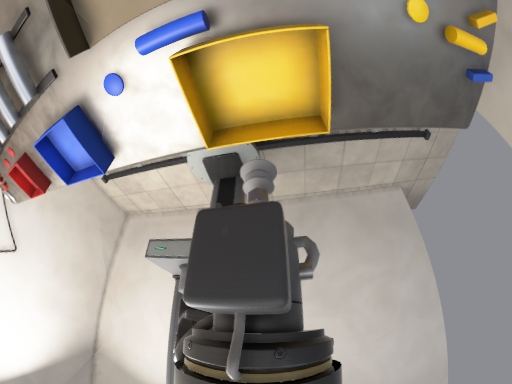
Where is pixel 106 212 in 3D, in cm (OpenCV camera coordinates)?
(-164.8, 22.6, 177.7)

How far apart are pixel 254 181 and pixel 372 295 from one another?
151.3cm

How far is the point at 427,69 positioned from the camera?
173 millimetres

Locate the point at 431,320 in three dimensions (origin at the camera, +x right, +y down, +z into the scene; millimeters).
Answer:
(1297, 949, 850)

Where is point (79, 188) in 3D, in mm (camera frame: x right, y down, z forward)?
(-1732, -34, 1431)

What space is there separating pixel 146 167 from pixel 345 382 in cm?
217.0

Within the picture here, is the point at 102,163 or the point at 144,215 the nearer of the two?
the point at 102,163

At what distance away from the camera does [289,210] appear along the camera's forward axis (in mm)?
1745

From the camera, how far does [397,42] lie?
158 millimetres

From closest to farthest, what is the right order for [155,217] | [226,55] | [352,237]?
[226,55] → [352,237] → [155,217]

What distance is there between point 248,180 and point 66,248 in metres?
2.07

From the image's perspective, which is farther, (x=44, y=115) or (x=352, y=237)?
(x=352, y=237)

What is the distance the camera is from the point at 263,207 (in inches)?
2.59

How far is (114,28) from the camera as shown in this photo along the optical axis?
0.14m

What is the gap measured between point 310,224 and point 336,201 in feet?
1.10

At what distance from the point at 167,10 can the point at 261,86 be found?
0.503ft

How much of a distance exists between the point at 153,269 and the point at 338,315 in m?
1.60

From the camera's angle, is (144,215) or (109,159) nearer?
(109,159)

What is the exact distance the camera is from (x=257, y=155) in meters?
1.11

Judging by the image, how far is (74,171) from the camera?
0.33 m

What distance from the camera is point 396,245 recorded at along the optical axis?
131.1 cm

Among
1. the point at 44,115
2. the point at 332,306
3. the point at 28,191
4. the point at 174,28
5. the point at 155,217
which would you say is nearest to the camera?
the point at 174,28

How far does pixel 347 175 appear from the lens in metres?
1.57
